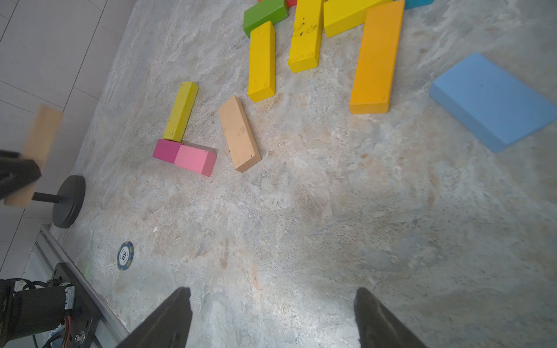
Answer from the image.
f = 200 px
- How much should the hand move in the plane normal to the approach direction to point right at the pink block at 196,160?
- Left: 3.8 inches and up: 0.0 inches
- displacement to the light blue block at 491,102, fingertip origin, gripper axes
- Right: 5.5 inches, up: 3.0 inches and forward: 2.8 inches
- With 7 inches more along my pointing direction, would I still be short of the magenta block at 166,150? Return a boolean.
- True
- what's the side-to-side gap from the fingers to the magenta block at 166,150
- Left: 6.2 inches
